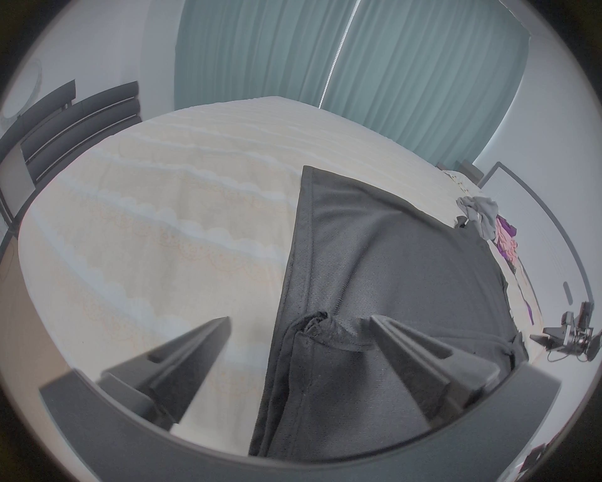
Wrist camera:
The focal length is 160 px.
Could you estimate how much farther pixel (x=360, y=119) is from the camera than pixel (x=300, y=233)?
How much farther pixel (x=360, y=119) is than pixel (x=300, y=233) from the camera: 40.6 inches.
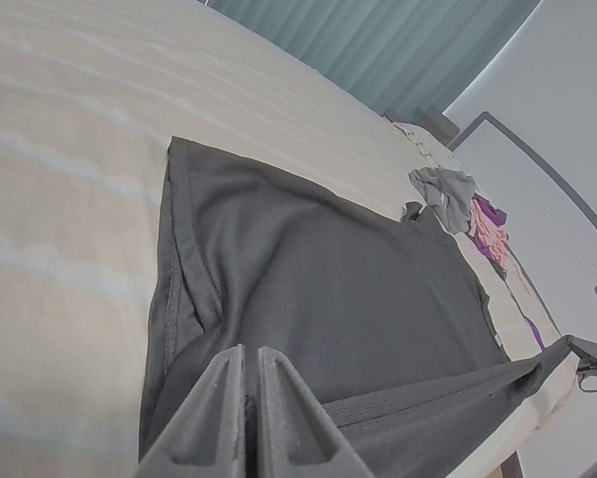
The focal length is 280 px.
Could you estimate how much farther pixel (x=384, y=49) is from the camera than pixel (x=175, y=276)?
How much farther pixel (x=384, y=49) is than pixel (x=175, y=276) from the camera: 51.7 inches.
